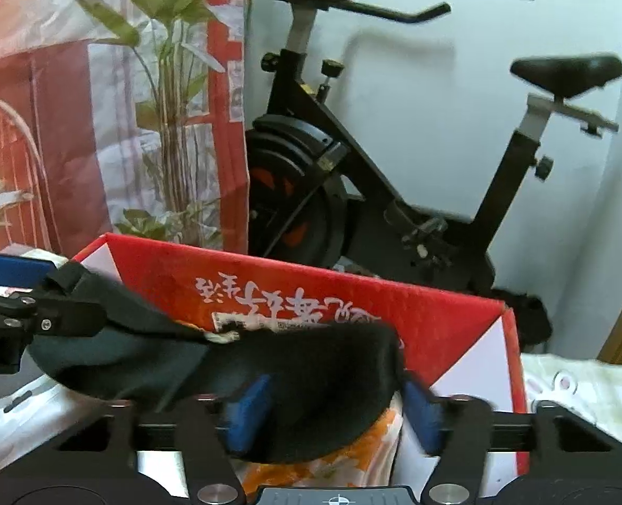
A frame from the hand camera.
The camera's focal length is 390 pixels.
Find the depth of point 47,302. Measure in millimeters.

Estimated at 143 millimeters.

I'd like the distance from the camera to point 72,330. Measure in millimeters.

Close to 154 millimeters.

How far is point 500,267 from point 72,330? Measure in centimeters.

120.0 centimeters or so.

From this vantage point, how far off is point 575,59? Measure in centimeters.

Approximately 54.0 centimeters.

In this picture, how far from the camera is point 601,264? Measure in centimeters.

Somewhere near 73.3 centimeters.

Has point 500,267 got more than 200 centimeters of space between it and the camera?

nope

